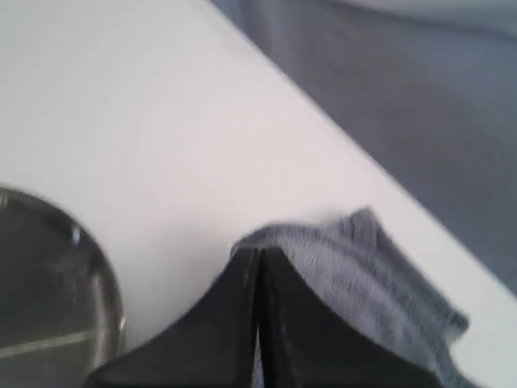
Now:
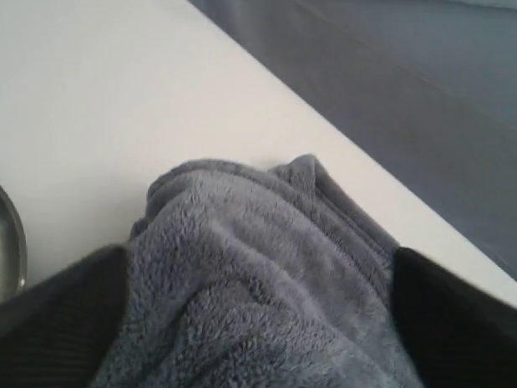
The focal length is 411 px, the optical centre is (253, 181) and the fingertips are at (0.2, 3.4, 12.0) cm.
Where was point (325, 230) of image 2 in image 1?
[396, 297]
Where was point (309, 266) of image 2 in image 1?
[384, 334]
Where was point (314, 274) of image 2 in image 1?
[388, 343]
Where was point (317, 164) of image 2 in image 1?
[376, 220]
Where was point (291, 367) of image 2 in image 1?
out of view
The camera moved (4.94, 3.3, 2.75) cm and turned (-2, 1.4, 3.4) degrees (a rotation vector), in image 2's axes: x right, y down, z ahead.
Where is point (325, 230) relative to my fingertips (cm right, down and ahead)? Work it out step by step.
Match in image 1: (396, 297)
Lens distortion: small
Corrected for the turn = (396, 297) rotated by (2, -1.4, -3.4) degrees = (390, 273)
Disparity in x = 390 − 325 = 65 px
Pixels from centre = 390 − 253 = 137 px
Depth = (focal length × move right − pixels from centre × move ahead) ÷ disparity = (411 × 4.94 − 137 × 2.75) ÷ 65 = (2030.34 − 376.75) ÷ 65 = 1653.59 ÷ 65 = 25.4 cm
Right of the camera = (x − centre x) × depth ÷ focal length = (325 − 253) × 25.4 ÷ 411 = 4.4 cm
Down from the camera = (y − centre y) × depth ÷ focal length = (230 − 181) × 25.4 ÷ 411 = 3.0 cm
From the fingertips = (right, down, depth) − fingertips = (4.4, 3.0, 25.4) − (0.2, 3.4, 12.0) = (4.2, -0.4, 13.4) cm
Between the fingers? no
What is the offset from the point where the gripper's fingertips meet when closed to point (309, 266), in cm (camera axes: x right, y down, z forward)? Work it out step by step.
Match in image 1: (384, 334)
Lens distortion: small
Corrected for the turn = (384, 334) rotated by (2, -1.4, -3.4) degrees = (380, 309)
Disparity in x = 380 − 309 = 71 px
Pixels from centre = 380 − 253 = 127 px
Depth = (focal length × move right − pixels from centre × move ahead) ÷ disparity = (411 × 4.94 − 127 × 2.75) ÷ 71 = (2030.34 − 349.25) ÷ 71 = 1681.09 ÷ 71 = 23.7 cm
Right of the camera = (x − centre x) × depth ÷ focal length = (309 − 253) × 23.7 ÷ 411 = 3.2 cm
Down from the camera = (y − centre y) × depth ÷ focal length = (266 − 181) × 23.7 ÷ 411 = 4.9 cm
From the fingertips = (right, down, depth) − fingertips = (3.2, 4.9, 23.7) − (0.2, 3.4, 12.0) = (3.0, 1.5, 11.7) cm
Between the fingers? no
